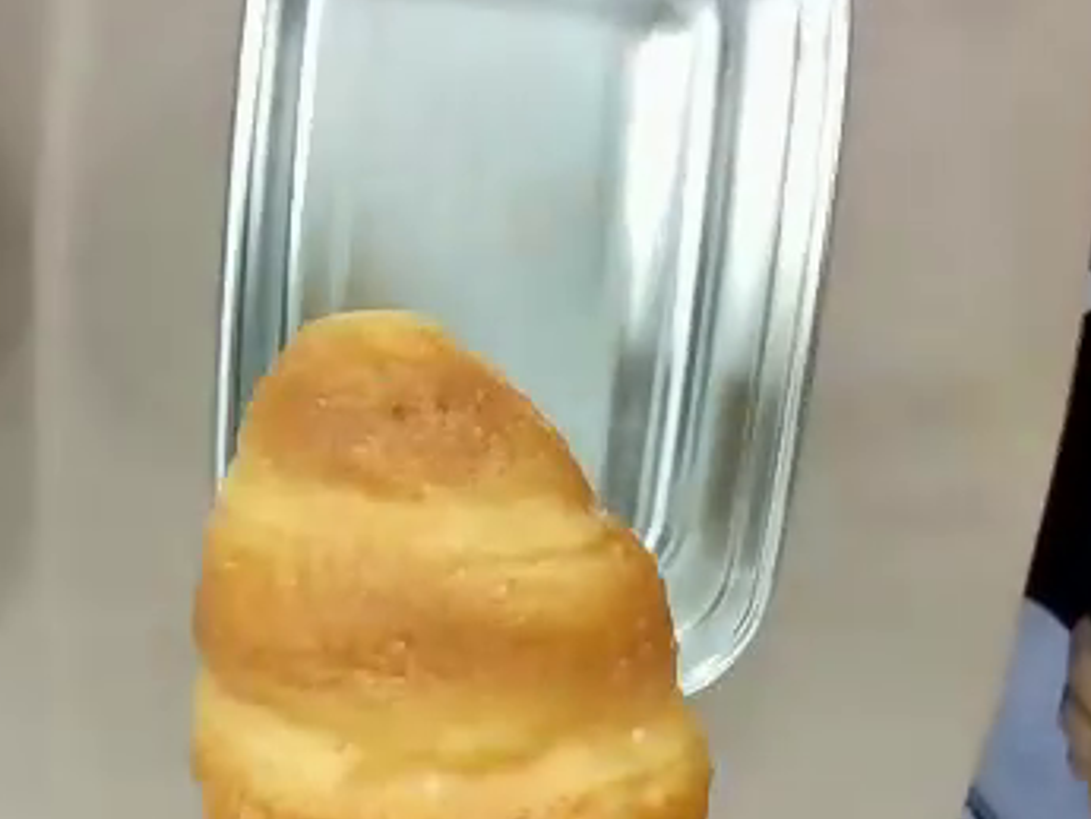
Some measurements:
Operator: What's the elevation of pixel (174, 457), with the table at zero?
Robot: 0.0 centimeters
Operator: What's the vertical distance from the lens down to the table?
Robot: 28.7 centimeters
